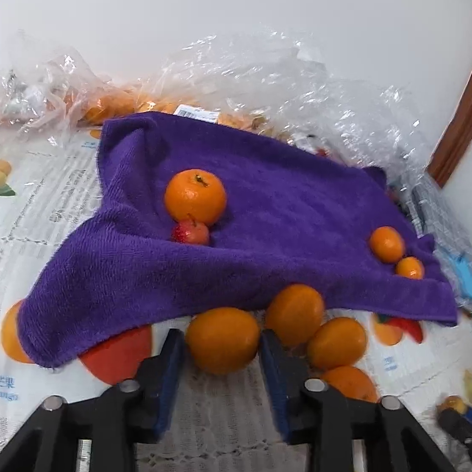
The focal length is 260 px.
Input: To get to the purple towel at (301, 216), must the small red apple move right or left in the picture?
Output: right
Input: quick one: does the purple towel at (301, 216) move right or left to get to the orange at (221, 338)?
Output: left
Input: Relative to the purple towel at (301, 216), is the orange at (221, 338) farther from or closer to the camera?
Output: closer
Input: In the robot's view, is the orange at (221, 338) wider than 2 cm?
Output: Yes.
Input: Is the orange at (221, 338) down or up from the small red apple, going by the image?
Output: down
Input: If the small red apple stays put, does the purple towel at (301, 216) need a nudge closer to the camera or farther from the camera to meet it?
Output: closer
Input: In the image, should the purple towel at (301, 216) move up or down to reach the orange at (221, 338)?
Output: down
